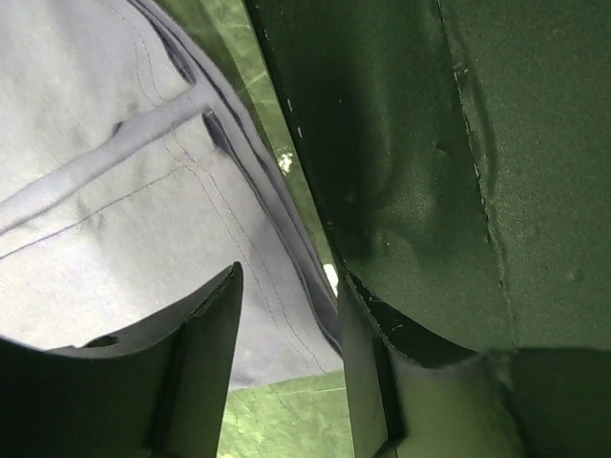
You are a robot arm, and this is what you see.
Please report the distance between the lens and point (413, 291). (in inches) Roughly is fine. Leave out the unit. 6
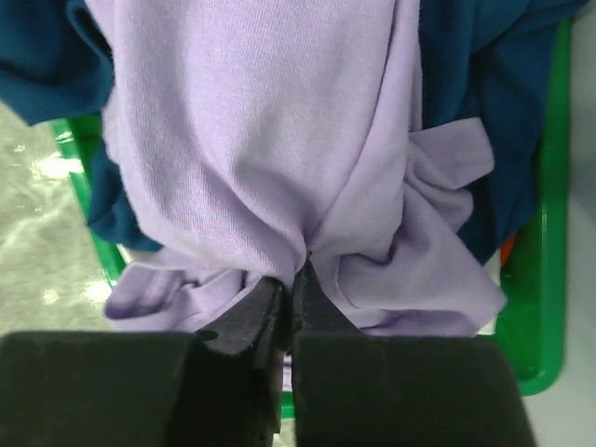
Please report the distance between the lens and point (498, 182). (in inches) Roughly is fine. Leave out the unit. 7
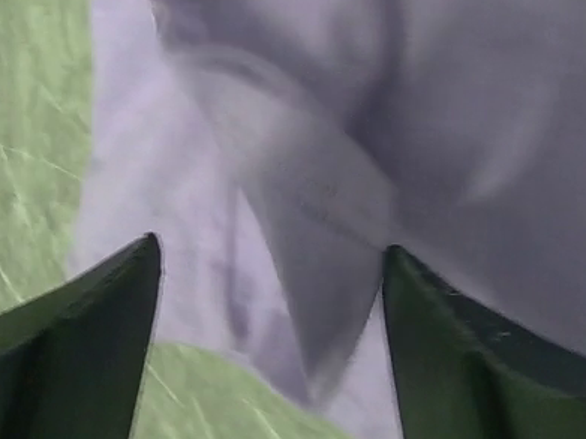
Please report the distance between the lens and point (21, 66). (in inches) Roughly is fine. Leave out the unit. 10
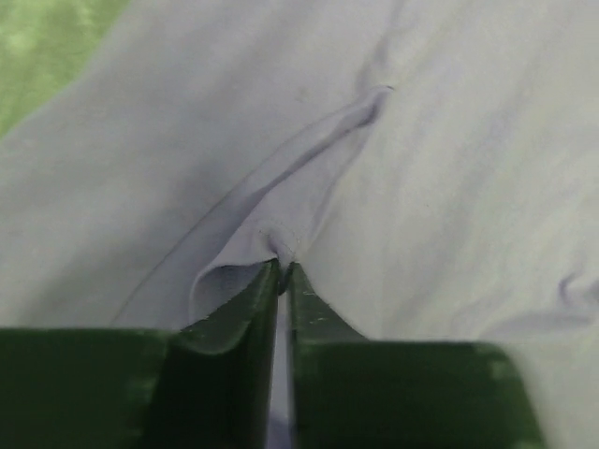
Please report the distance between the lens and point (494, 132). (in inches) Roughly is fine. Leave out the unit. 8
